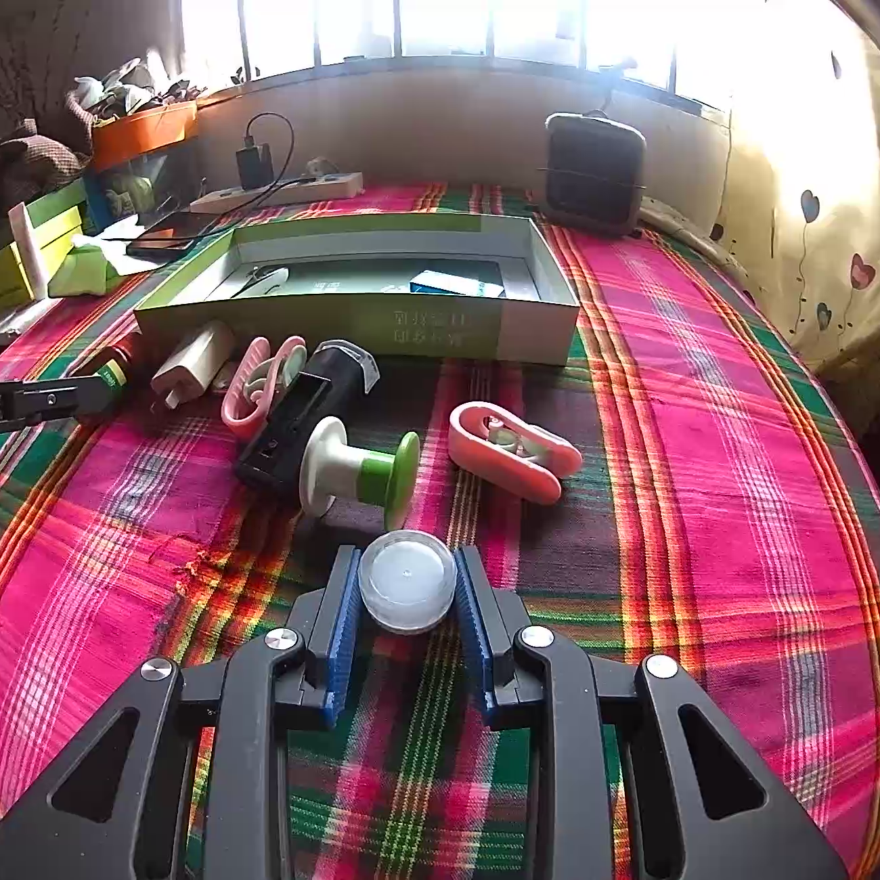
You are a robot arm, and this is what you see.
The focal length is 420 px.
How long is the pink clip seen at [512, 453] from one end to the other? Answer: I'd guess 4.5 cm.
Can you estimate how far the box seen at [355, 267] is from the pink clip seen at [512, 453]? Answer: Estimated: 21.2 cm.
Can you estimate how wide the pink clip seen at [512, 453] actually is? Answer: About 2.5 cm, judging by the image.
